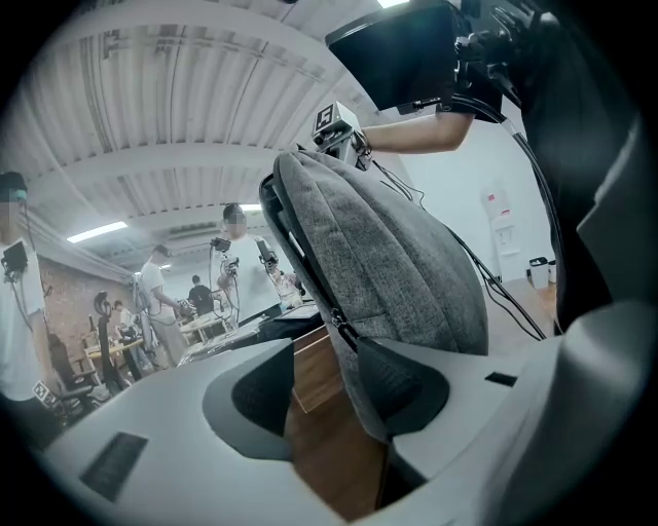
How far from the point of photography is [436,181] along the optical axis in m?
1.605

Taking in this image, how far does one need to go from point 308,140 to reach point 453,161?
6.672 ft

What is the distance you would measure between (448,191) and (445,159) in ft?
1.329

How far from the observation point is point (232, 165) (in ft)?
5.399

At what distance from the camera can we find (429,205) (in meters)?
1.753

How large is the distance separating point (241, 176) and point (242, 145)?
2.055 feet

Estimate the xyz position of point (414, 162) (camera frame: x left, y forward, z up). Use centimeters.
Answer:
(-119.1, 169.2, 130.1)

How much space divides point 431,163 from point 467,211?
2.436 feet

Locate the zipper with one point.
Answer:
(315, 284)

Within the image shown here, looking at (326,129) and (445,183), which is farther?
(445,183)

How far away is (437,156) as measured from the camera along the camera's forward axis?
1.485m

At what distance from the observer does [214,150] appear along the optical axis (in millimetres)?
1495

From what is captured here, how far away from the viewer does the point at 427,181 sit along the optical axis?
1.679 m

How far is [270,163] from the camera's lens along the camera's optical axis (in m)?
1.966

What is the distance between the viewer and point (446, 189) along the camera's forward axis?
1555 millimetres

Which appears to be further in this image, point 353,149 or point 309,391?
point 353,149

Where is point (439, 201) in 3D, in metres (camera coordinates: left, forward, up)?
(-1.465, 1.658, 0.758)
